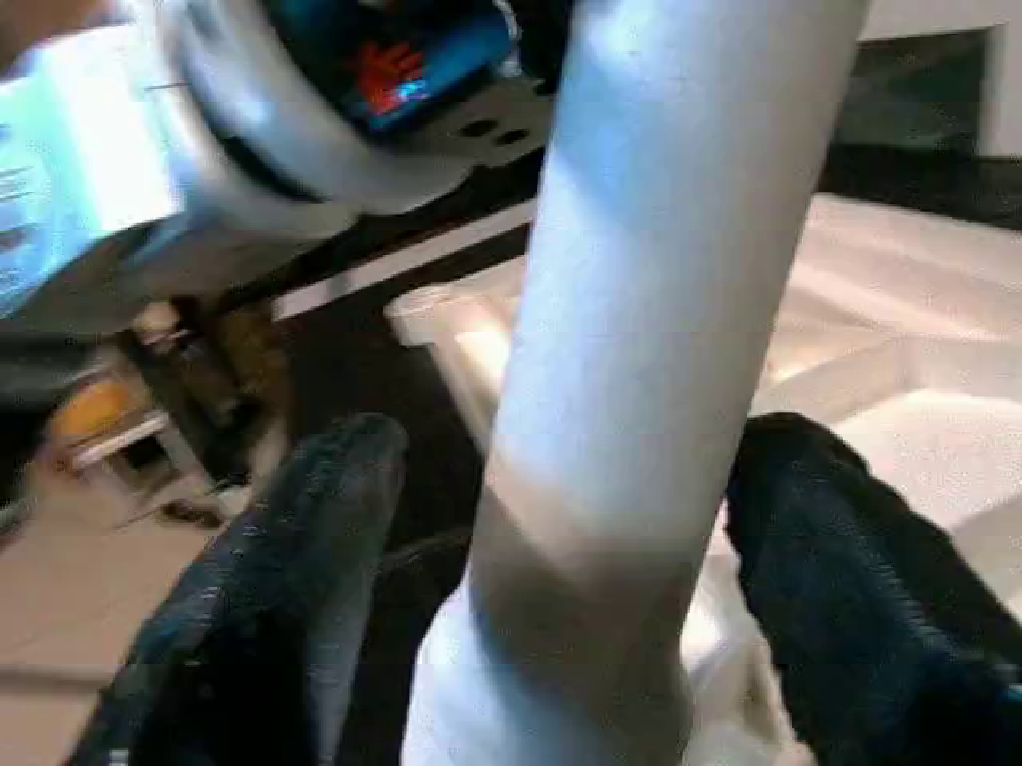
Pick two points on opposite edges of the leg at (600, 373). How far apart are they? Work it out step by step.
Real span ≈ 3.4 cm
Opposite edges: (511, 352), (748, 410)
Span in pixels = sqrt((748 - 511)^2 + (410 - 352)^2) = 244 px
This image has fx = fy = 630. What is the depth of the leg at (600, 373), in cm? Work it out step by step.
Depth = focal length * real span / span in pixels = 630 * 3.4 / 244 = 8.8 cm
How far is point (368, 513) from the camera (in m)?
0.09
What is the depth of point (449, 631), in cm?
10.1
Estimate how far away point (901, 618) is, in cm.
6.5
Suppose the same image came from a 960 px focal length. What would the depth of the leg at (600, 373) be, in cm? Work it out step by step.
Depth = focal length * real span / span in pixels = 960 * 3.4 / 244 = 13.4 cm
